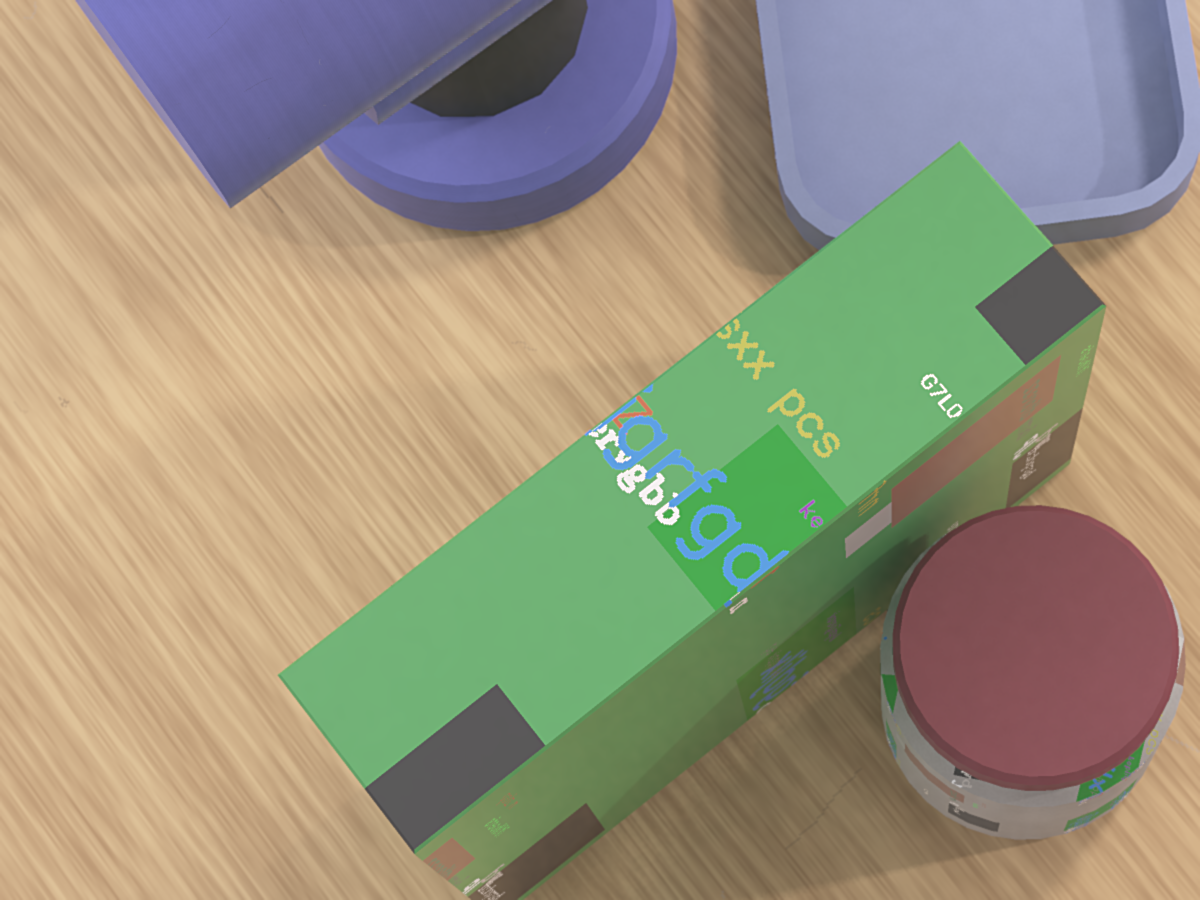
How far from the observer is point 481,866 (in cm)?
80.8

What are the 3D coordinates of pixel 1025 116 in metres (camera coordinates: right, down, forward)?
(0.129, -0.101, 0.936)

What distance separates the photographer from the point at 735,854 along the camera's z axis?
0.89m

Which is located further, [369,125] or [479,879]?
[369,125]

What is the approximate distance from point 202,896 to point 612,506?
0.735 feet

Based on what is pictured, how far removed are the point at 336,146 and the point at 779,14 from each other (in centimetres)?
14.4

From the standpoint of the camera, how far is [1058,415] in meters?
0.83

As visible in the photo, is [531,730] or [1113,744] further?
[1113,744]

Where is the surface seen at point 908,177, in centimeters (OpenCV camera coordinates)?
(9.3, -8.2, 93.5)

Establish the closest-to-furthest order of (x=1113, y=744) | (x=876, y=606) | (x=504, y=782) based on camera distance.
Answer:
(x=504, y=782)
(x=1113, y=744)
(x=876, y=606)

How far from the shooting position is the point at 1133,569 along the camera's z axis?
80.6cm

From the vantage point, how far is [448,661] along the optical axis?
748 mm

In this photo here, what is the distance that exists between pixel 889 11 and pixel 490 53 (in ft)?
0.47

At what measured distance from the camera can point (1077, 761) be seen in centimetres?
79.5

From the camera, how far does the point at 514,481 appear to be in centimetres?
92.6

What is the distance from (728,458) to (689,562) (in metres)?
0.03

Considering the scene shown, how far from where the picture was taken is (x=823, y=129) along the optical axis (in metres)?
0.94
